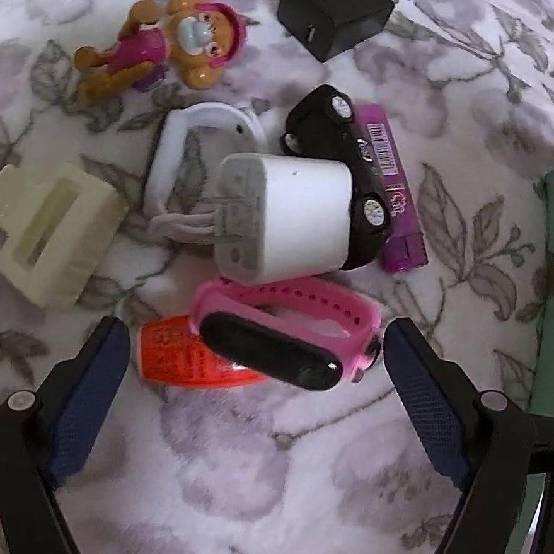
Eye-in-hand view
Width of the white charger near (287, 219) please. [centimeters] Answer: about 4.8 cm
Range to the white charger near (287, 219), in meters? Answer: about 0.119 m
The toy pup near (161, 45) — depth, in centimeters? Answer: about 15.0 cm
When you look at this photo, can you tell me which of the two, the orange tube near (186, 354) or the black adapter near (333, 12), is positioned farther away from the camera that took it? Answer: the black adapter
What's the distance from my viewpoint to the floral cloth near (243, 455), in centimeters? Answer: about 13.2 cm
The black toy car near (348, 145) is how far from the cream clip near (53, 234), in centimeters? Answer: about 11.3 cm
